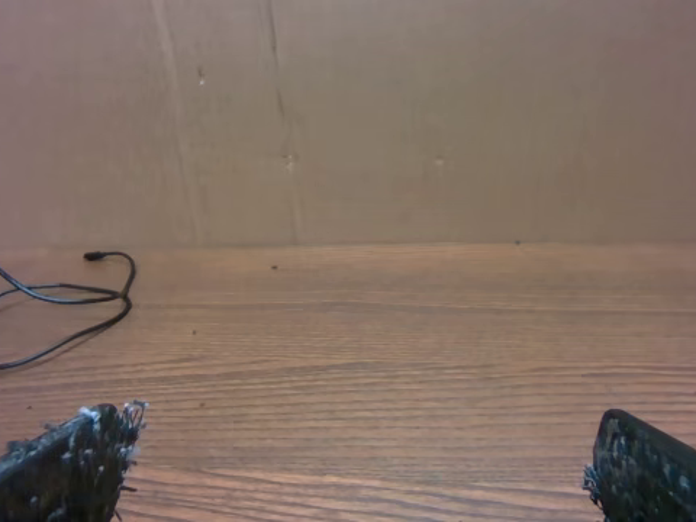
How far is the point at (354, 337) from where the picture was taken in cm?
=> 44.7
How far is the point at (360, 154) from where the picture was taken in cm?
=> 59.5
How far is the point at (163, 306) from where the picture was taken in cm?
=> 52.9
